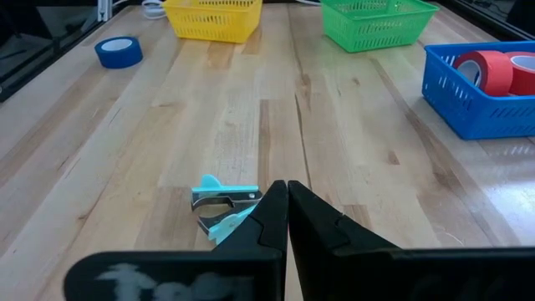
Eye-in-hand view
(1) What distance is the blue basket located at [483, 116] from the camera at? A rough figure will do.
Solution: The depth is 0.24 m.
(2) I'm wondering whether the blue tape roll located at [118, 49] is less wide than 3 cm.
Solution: nope
